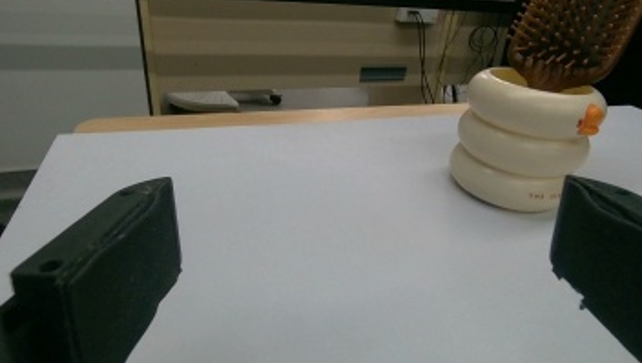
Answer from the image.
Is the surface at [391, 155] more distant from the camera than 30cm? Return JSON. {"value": true}
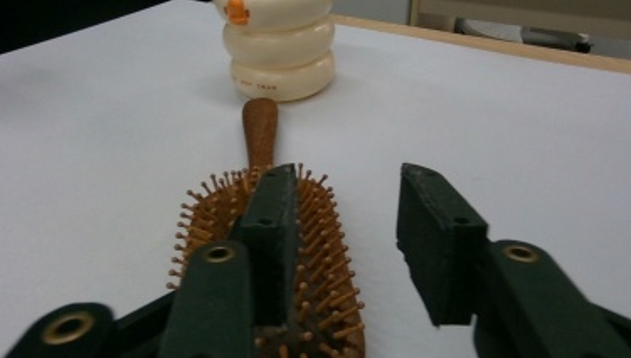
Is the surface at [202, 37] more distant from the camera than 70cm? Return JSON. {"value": false}
